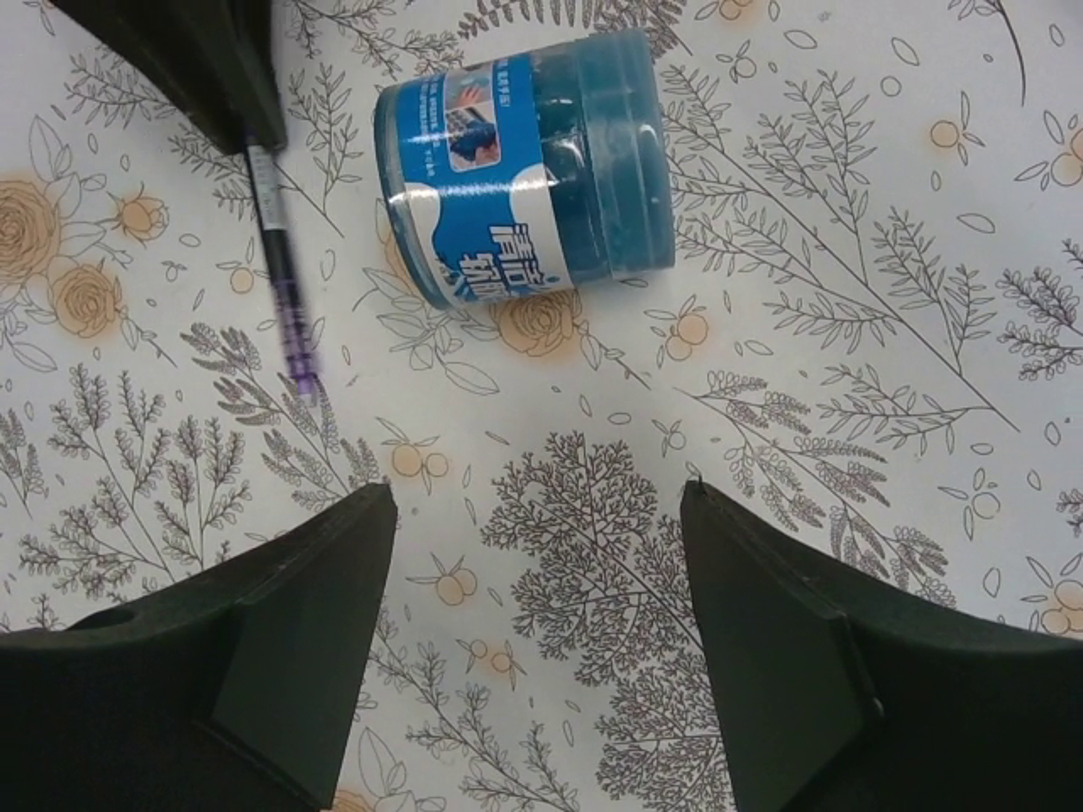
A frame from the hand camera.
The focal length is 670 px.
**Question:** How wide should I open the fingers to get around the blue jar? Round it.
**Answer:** Around 7 cm, I'd say.

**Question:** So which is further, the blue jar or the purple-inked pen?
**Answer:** Probably the purple-inked pen.

